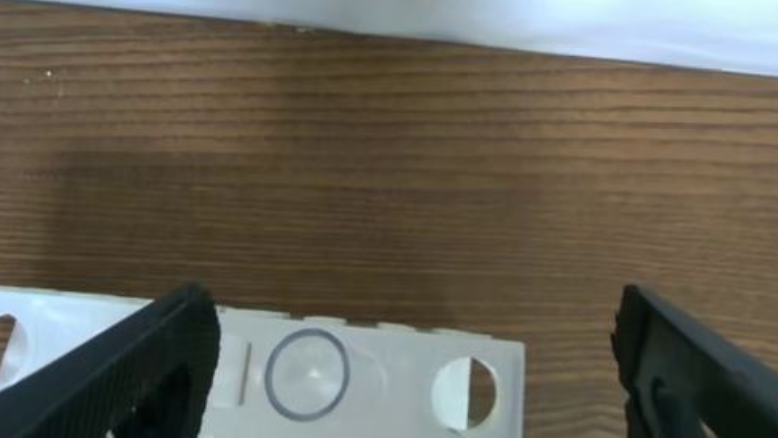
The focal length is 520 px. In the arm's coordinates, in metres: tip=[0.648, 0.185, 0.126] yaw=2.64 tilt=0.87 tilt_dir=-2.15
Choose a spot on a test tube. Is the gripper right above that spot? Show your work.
Test tube: at (306, 370)
Spot straight below the gripper: (400, 328)
Offset right in the image ~ -0.023 m
Offset up in the image ~ -0.012 m
Image right, in the arm's axes = (cos(yaw), sin(yaw)) = (cos(2.64), sin(2.64)) = (-0.877, 0.481)
Image up, in the arm's axes = (-sin(yaw), cos(yaw)) = (-0.481, -0.877)
Move = offset right * image right + offset up * image up = -0.023 * (-0.877, 0.481) + (-0.012) * (-0.481, -0.877) = (0.026, -0.001) m
Target = tip + move = (0.648, 0.185) + (0.026, -0.001) = (0.674, 0.184) m
Distance to move = sqrt(0.026**2 + (-0.001)**2) = 0.026 m
Lined up (within 0.02 m)? 0.026 >= 0.02, so no
